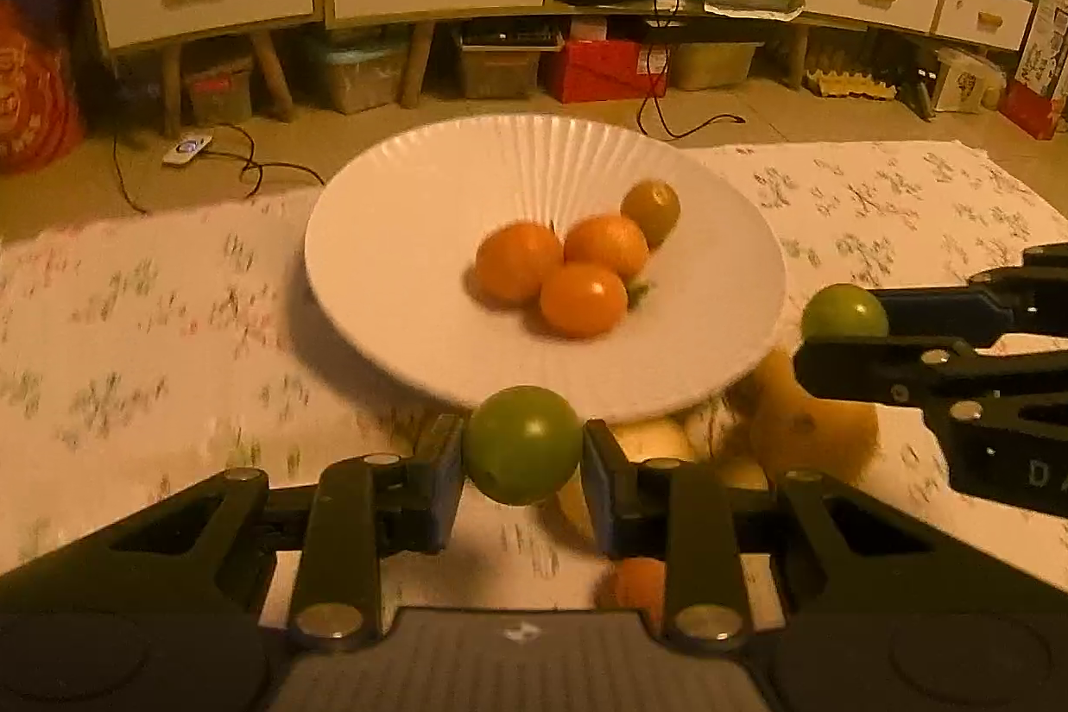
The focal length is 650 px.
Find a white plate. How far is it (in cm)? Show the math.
Pixel: (387, 255)
Edges: (303, 242), (787, 288)
Size in the image = sqrt((787 - 303)**2 + (288 - 242)**2) = 486 px
True size ~ 20.5 cm
Depth = focal length * true size / size in the image = 650 * 20.5 / 486 = 27.4 cm
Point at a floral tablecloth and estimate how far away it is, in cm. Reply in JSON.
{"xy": [110, 352], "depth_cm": 25.1}
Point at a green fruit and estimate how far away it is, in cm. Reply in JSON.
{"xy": [523, 445], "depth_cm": 14.0}
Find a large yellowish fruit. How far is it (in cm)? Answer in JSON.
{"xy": [816, 428], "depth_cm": 21.1}
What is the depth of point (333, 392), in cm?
23.4
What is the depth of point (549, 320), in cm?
26.9
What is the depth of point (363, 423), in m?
0.226
